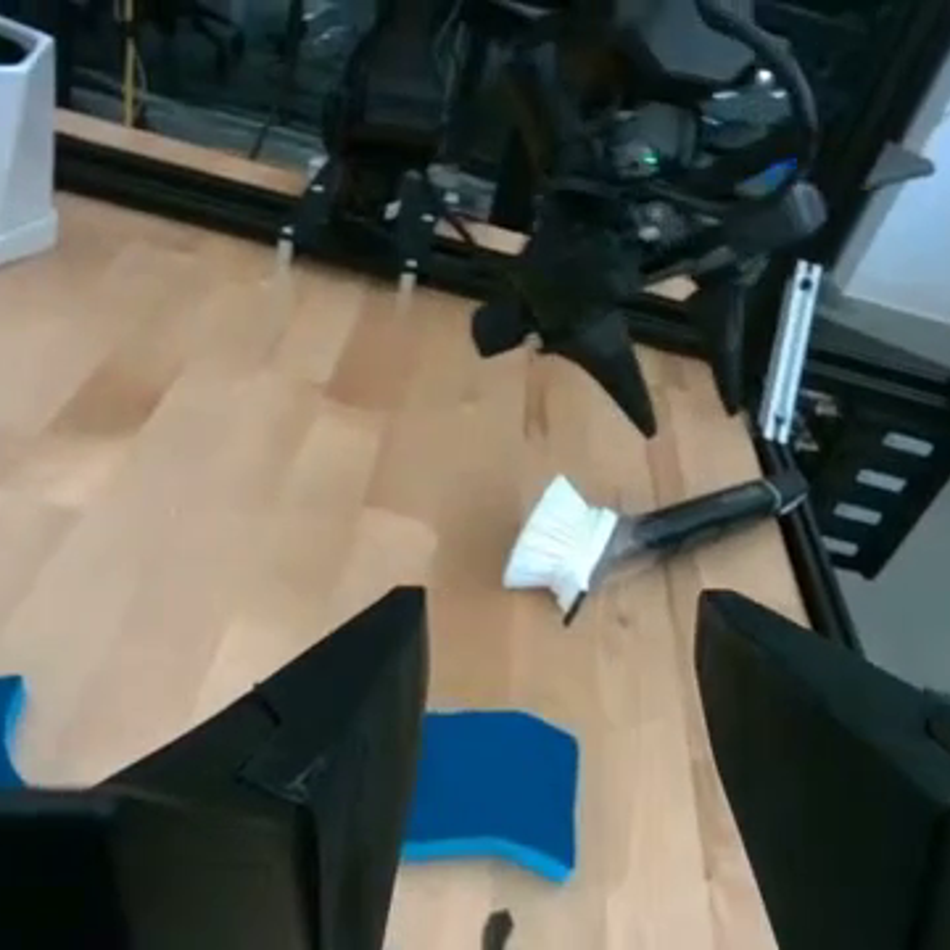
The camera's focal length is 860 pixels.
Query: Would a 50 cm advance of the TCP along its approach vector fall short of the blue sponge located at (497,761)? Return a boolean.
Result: false
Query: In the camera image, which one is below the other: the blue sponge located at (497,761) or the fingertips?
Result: the blue sponge located at (497,761)
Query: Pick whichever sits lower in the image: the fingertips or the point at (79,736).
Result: the point at (79,736)
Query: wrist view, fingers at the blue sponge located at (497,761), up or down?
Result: down
